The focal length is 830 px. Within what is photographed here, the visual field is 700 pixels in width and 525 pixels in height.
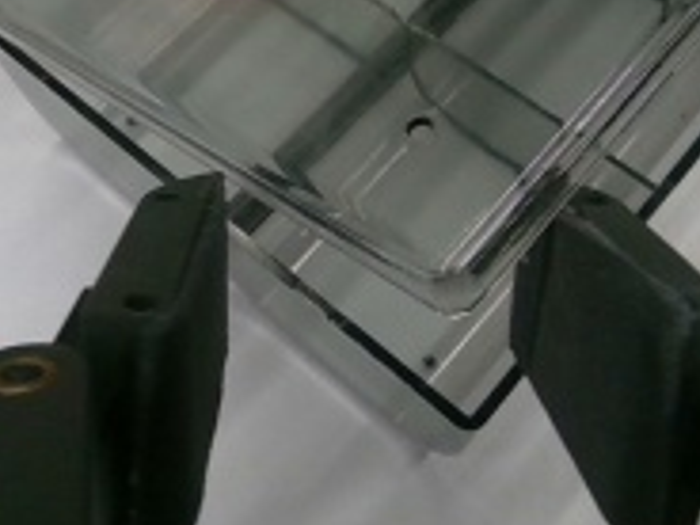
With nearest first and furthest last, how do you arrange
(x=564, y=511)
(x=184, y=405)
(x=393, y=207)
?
(x=184, y=405) < (x=564, y=511) < (x=393, y=207)

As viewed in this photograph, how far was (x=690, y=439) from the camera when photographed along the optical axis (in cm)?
8.0

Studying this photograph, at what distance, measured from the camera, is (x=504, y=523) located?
0.523 ft

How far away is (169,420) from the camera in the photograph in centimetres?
7.8

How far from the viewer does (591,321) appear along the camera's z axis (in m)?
0.09

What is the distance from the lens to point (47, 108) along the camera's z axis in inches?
6.66

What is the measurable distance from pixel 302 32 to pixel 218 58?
0.070ft

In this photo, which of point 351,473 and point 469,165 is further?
point 469,165

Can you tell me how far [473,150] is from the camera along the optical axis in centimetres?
18.6

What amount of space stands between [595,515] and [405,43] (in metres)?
0.10

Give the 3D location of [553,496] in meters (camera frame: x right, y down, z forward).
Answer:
(0.039, 0.045, 0.161)

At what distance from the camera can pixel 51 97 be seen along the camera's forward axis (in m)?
0.15

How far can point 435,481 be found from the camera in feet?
0.53

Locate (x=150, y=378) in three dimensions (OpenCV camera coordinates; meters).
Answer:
(-0.018, 0.011, 0.076)

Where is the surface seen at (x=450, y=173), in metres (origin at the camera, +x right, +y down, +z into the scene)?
(0.022, -0.020, 0.184)

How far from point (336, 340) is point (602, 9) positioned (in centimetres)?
12.0

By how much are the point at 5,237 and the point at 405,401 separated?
107 mm

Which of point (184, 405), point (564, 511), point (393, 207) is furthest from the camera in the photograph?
point (393, 207)

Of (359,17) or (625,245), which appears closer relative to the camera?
(625,245)

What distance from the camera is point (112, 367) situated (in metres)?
0.08

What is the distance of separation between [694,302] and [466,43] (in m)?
0.13
